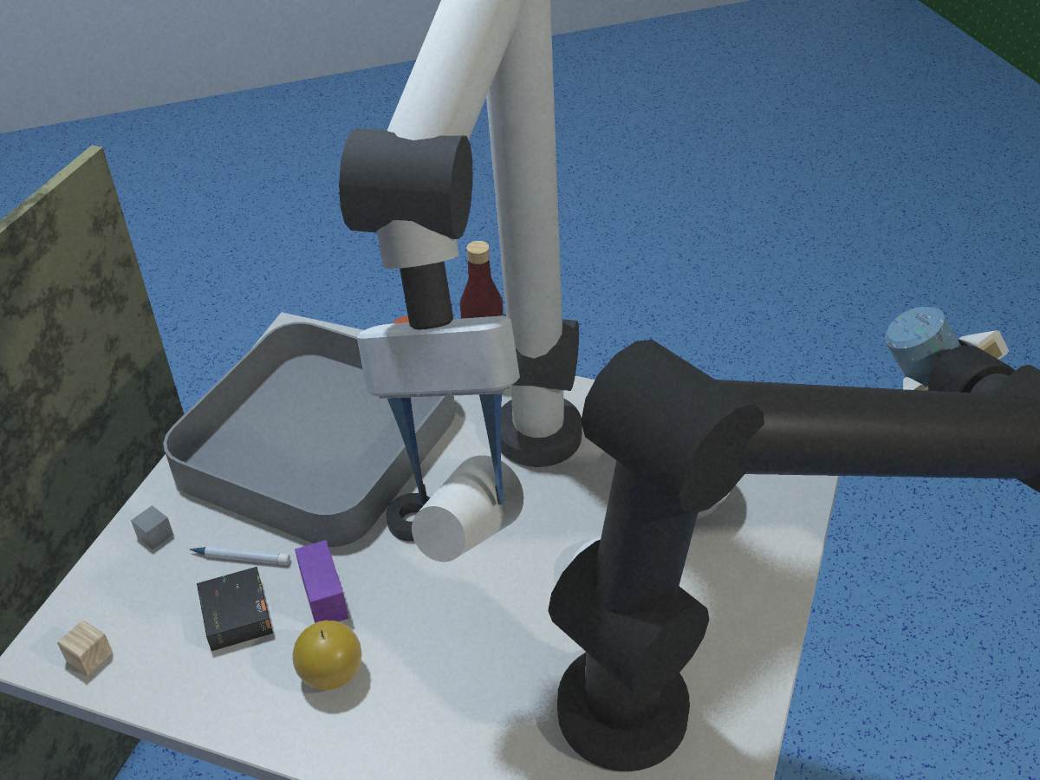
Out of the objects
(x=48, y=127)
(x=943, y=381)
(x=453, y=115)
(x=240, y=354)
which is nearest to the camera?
(x=453, y=115)

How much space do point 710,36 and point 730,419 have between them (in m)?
3.724

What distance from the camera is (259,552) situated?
4.776ft

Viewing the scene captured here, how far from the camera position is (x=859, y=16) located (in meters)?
4.480

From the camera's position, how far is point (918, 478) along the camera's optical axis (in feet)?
8.773

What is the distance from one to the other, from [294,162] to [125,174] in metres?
0.546

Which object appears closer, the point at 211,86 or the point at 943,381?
the point at 943,381

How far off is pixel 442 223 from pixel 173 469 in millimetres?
702

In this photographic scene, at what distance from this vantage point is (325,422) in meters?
1.643

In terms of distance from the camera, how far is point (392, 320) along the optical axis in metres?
3.163

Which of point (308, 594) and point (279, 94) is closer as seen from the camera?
point (308, 594)

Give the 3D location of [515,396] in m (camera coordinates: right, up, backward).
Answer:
(-0.006, -0.009, -1.535)

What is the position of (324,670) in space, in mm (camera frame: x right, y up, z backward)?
(-215, -308, -1274)

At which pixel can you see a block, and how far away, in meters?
[321,582], 1.370 meters

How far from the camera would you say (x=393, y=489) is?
1.527 meters

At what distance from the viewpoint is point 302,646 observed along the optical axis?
1286mm

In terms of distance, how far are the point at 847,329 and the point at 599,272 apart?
0.701m

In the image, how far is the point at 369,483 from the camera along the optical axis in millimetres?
1553
